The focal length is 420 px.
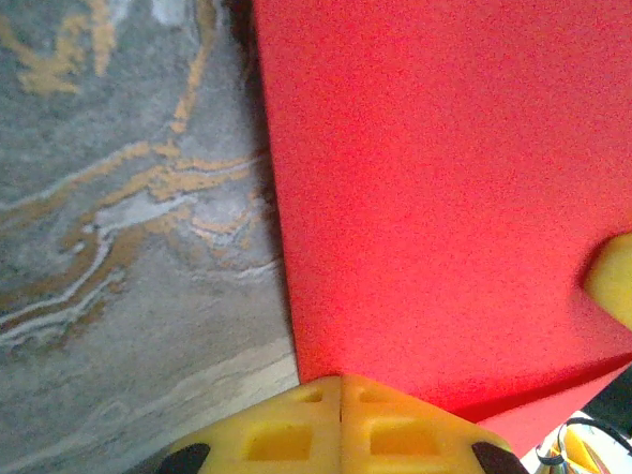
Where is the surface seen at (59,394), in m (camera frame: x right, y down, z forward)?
(-0.030, 0.018, 0.049)

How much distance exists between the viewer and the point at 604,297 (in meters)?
0.093

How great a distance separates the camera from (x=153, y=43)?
0.043m

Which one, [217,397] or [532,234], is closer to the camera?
[217,397]

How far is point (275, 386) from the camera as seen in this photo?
0.258ft

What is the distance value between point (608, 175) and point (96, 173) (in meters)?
0.102

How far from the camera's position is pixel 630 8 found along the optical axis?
0.075 m

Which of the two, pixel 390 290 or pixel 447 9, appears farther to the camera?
pixel 390 290

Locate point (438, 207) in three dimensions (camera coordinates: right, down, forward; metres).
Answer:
(0.023, -0.005, 0.078)

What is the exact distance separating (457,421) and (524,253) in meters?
0.045

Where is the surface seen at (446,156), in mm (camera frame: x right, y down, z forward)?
(23, -14, 73)

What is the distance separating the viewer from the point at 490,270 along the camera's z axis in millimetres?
92

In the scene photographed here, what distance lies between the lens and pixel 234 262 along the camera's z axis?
6.1 centimetres

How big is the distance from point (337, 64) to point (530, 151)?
0.047 meters

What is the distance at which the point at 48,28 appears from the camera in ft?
0.120

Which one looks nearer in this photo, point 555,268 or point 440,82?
point 440,82

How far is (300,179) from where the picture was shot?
0.061 m

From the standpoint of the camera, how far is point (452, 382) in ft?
0.347

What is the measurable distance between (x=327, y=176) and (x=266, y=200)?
0.010 meters

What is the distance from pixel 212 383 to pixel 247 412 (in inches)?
0.45
